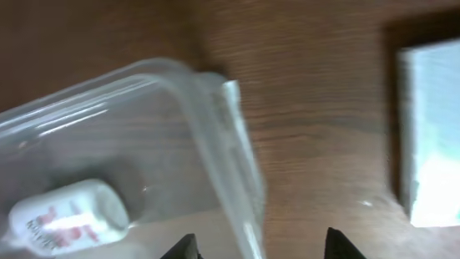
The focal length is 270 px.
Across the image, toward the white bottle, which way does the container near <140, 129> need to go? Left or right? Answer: left
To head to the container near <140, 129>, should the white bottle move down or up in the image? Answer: up
